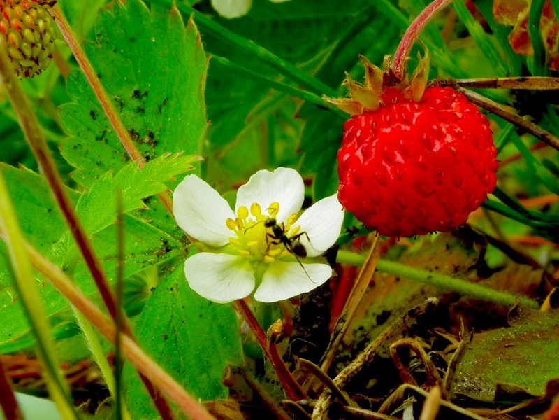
What's the z-distance of the green stem near <441, 281> from the camera?
Roughly 8.7 centimeters.
camera to the strawberry calyx distance pls
Roughly 7.6 centimeters.
camera to the strawberry flower near <256, 237> distance pls
Roughly 7.6 centimeters.
Depth check: which is nearer the camera, the point at <339, 288> or the wild strawberry fruit near <414, 156>?
The wild strawberry fruit near <414, 156>.
is the camera less than 20 centimeters away from the point at <499, 320>
Yes.
What distance is the green leaf near <184, 343> from the camera at?
Roughly 7.9 centimeters.
Length of the straight line joining the strawberry flower near <256, 237> and the strawberry calyx near <383, 86>?
Roughly 1.7 centimeters.
How far off is the green leaf near <184, 343> from the wild strawberry fruit near <414, 156>?
Roughly 2.6 centimeters.
